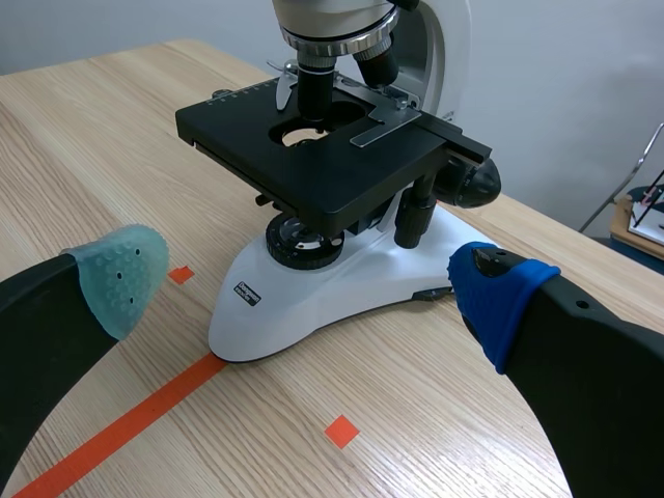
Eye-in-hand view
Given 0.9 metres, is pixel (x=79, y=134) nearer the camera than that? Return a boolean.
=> true
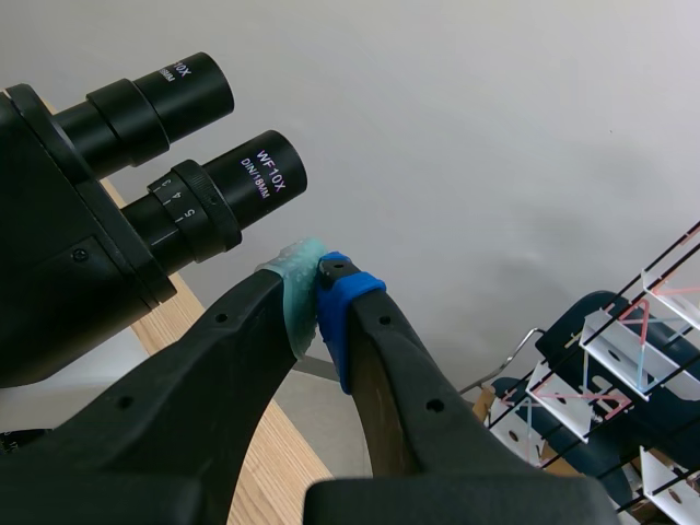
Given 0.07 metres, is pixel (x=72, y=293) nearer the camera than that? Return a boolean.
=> false
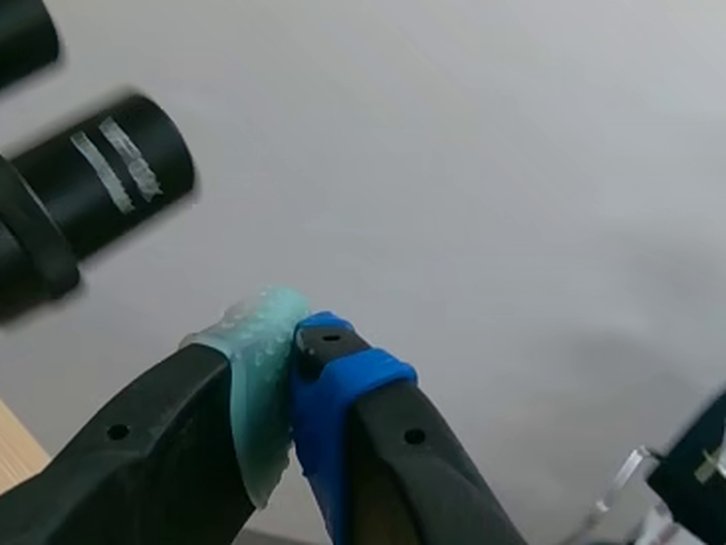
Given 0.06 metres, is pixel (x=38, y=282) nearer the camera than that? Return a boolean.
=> false
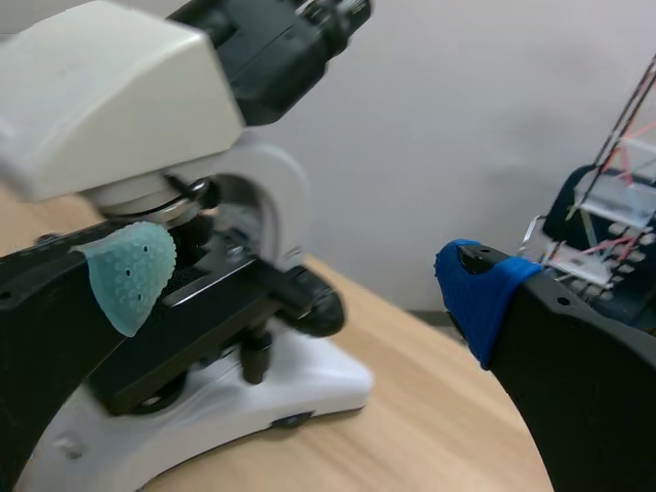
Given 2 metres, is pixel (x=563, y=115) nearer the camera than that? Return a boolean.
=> true
